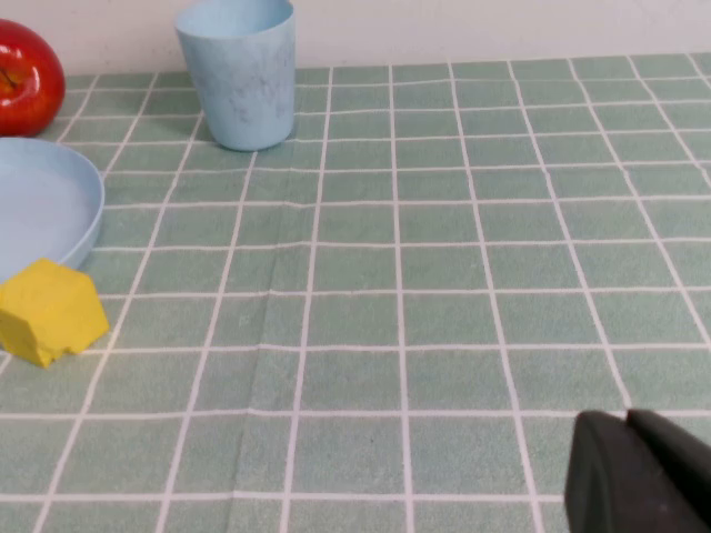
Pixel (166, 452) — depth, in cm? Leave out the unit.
28.8
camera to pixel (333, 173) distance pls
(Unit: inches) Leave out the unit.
17.6
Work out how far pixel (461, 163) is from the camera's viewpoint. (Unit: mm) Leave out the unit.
449
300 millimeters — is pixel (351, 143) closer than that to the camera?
no
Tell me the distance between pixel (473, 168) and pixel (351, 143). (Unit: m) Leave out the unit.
0.089
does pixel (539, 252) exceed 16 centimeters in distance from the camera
yes
